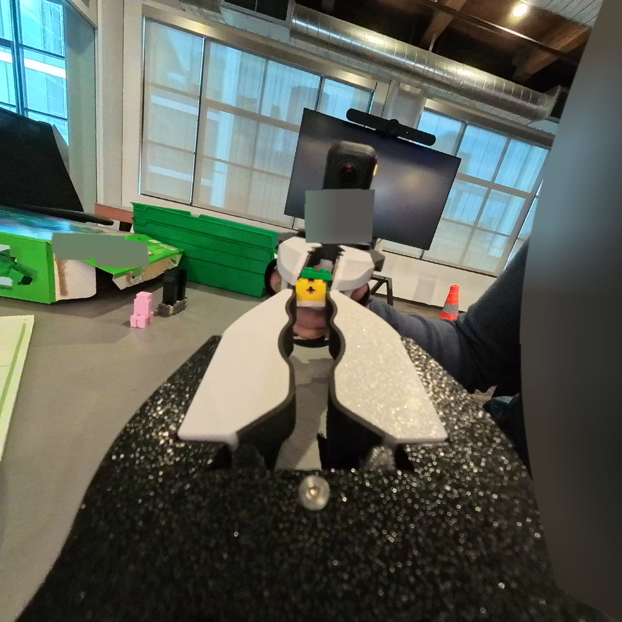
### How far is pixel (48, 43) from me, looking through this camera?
3.17 m

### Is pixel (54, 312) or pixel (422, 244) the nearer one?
pixel (54, 312)

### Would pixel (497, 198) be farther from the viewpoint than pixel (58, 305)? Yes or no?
yes

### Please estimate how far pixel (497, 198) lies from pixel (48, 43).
6.44 m

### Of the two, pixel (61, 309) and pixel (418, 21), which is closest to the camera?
pixel (61, 309)

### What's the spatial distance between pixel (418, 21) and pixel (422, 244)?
2.61 m

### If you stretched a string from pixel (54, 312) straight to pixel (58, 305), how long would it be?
0.02 m

